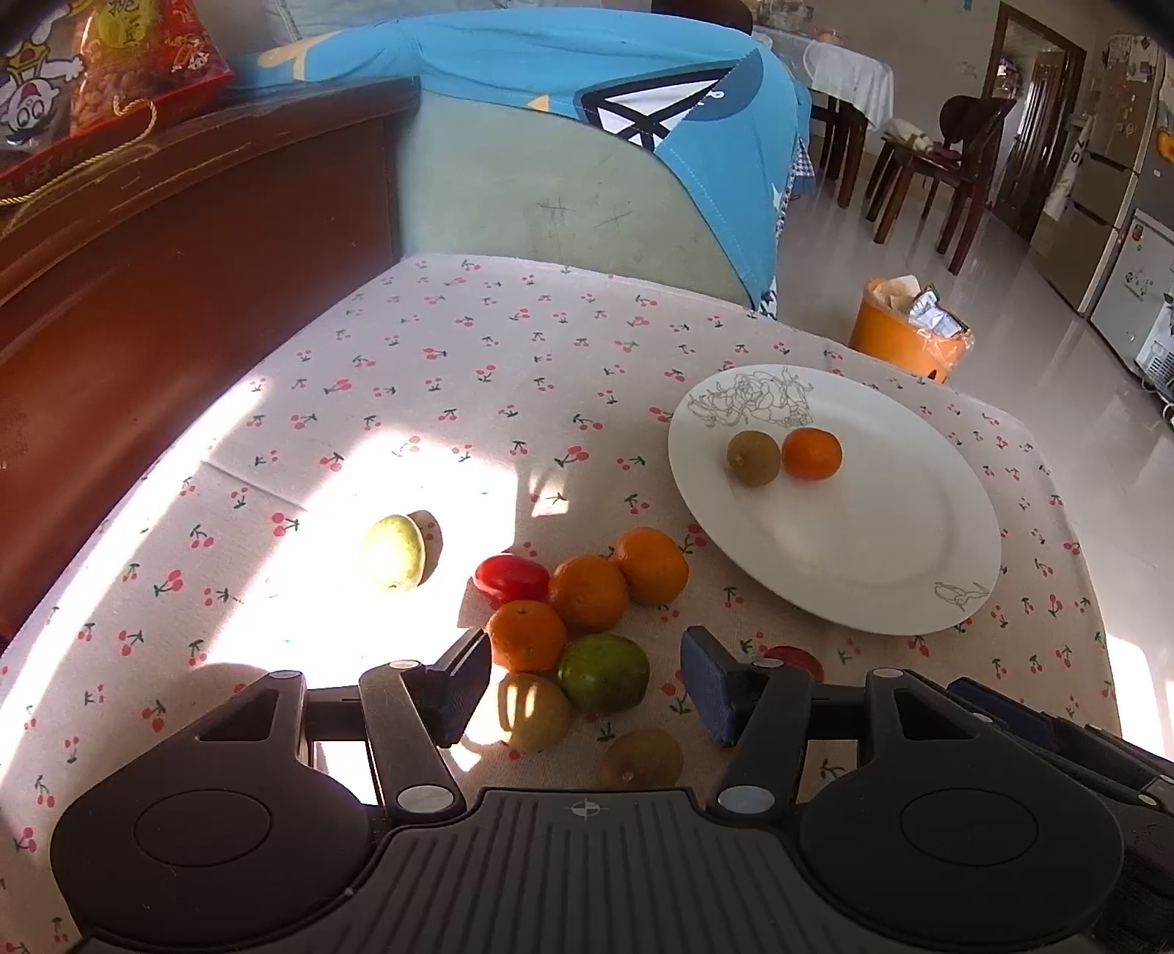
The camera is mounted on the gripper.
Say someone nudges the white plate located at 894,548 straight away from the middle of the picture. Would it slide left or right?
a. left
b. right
b. right
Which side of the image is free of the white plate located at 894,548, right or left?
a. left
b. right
a. left
